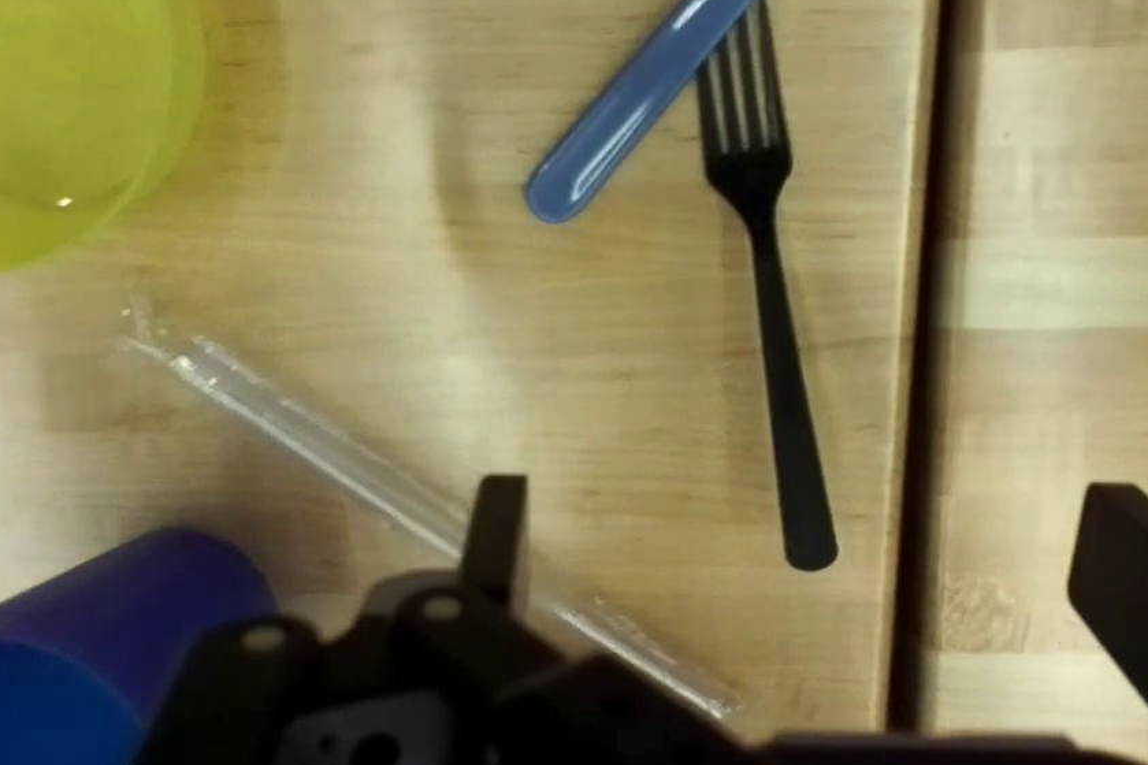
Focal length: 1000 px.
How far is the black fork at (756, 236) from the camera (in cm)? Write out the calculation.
Physical size ≈ 15.3 cm
Edges: (732, 29), (795, 568)
Apparent size = √((795 − 732)² + (568 − 29)²) = 543 px
Distance from the camera = focal length × physical size / apparent size = 1000 × 15.3 / 543 = 28.2 cm
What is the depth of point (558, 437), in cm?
31.5
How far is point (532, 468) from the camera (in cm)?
31.8
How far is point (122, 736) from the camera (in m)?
0.317
